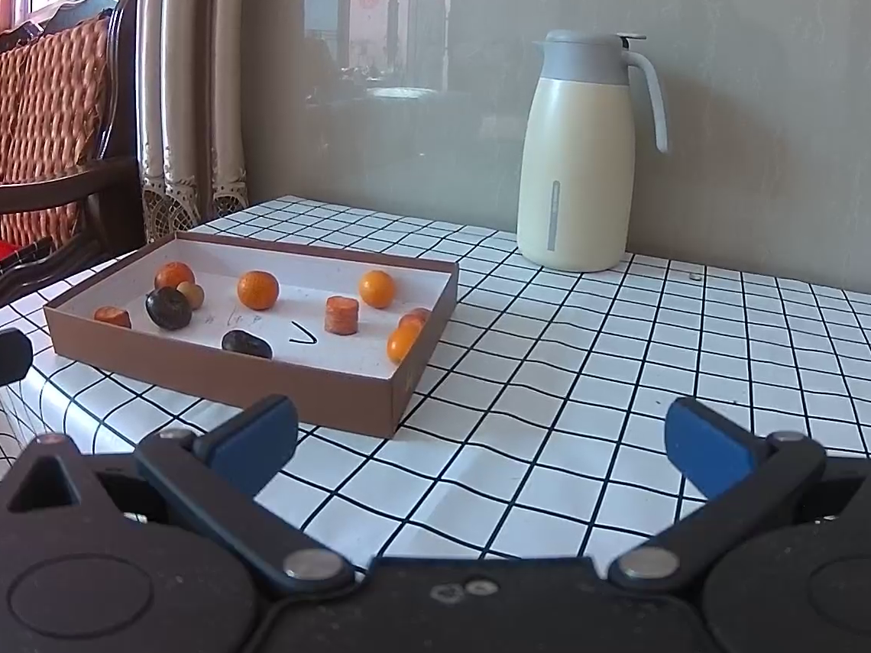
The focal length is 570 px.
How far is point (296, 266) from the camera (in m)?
0.557
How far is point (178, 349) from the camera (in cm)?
36.0
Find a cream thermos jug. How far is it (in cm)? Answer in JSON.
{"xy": [581, 152], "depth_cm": 59.9}
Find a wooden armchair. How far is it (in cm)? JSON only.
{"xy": [14, 129], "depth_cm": 102.2}
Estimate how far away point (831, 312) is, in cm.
56.2
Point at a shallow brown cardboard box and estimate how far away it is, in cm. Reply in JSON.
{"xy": [244, 371], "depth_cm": 35.5}
